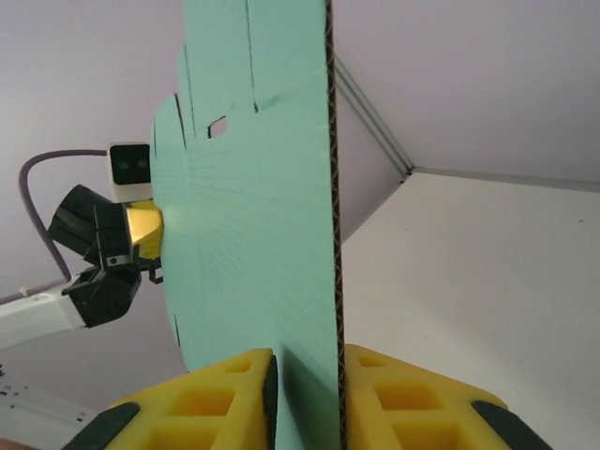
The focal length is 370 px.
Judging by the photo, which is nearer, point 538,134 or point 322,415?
point 322,415

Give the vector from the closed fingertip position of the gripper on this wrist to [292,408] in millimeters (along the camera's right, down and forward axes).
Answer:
(-3, 12, 2)

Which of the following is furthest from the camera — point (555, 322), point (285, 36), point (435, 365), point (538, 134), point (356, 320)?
point (356, 320)

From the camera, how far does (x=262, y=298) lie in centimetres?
10.8

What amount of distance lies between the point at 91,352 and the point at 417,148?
82.7 cm

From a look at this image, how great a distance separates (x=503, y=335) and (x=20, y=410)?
0.636 meters

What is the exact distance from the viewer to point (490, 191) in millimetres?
634

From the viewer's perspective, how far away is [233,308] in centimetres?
13.8

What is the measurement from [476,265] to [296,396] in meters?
0.509

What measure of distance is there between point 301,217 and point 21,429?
626mm

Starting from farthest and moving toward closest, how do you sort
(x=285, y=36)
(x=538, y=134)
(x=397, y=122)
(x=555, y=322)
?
(x=397, y=122) → (x=538, y=134) → (x=555, y=322) → (x=285, y=36)

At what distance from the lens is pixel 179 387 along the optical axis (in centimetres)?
7.1

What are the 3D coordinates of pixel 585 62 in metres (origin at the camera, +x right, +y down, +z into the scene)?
(0.313, -0.179, 0.400)

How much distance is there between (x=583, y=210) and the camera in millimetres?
477

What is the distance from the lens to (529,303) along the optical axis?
43.3 centimetres

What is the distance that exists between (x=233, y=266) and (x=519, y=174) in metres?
0.631

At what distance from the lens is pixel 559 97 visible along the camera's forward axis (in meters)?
0.459

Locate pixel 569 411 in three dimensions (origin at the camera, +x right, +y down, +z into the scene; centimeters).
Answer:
(24.3, 16.9, 33.0)

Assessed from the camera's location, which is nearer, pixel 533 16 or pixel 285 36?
pixel 285 36

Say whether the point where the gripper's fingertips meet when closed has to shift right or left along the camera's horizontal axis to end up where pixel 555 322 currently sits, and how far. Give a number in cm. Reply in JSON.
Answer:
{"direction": "right", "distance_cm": 27.5}

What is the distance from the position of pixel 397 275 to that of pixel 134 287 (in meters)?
0.431

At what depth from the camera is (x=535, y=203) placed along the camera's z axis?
54.3 cm

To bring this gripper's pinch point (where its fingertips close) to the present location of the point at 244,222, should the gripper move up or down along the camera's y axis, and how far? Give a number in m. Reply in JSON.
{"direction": "up", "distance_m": 0.036}

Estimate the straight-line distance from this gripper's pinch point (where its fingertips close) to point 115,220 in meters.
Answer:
0.290

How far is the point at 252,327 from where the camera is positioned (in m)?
0.120

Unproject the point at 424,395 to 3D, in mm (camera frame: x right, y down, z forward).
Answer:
(24, 33, 70)

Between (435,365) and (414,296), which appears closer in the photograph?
(435,365)
